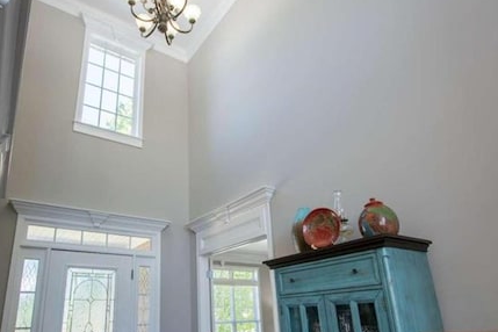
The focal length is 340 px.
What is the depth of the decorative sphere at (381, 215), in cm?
214.6
